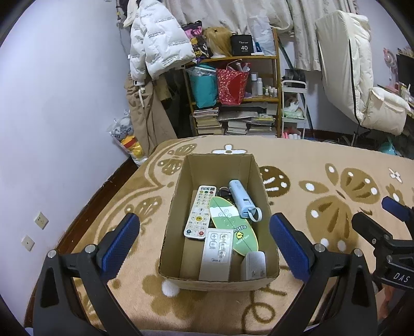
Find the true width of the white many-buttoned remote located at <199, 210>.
1.6 inches
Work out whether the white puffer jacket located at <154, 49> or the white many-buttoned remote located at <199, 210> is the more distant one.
the white puffer jacket
